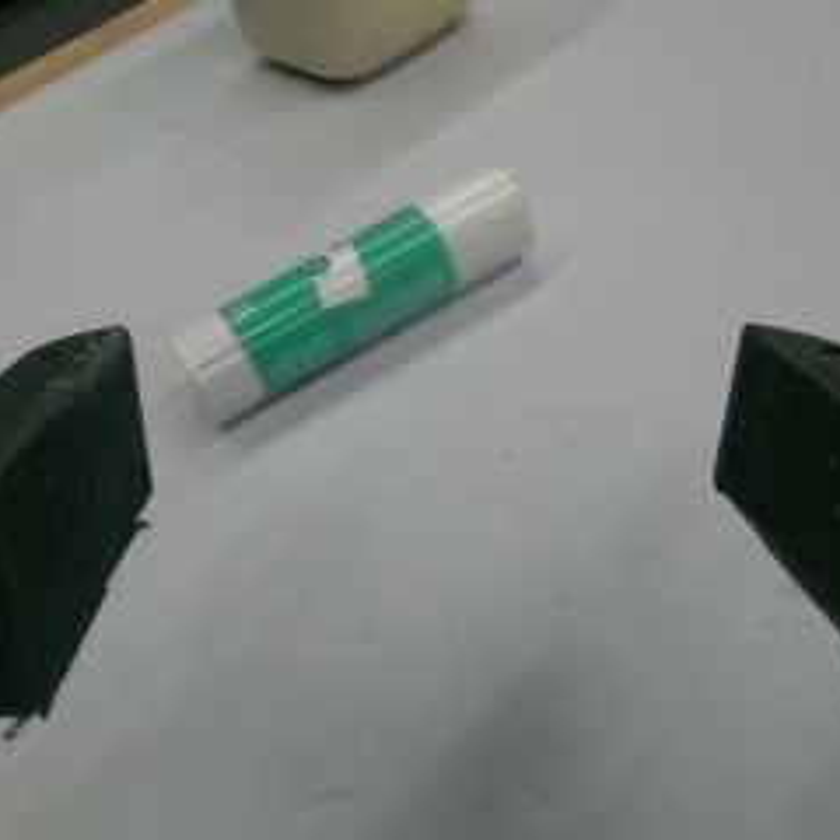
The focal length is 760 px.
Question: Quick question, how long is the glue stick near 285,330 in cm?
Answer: ~9.5 cm

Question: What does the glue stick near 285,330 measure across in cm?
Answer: ~2.2 cm

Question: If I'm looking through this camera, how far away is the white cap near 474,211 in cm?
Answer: ~19.2 cm

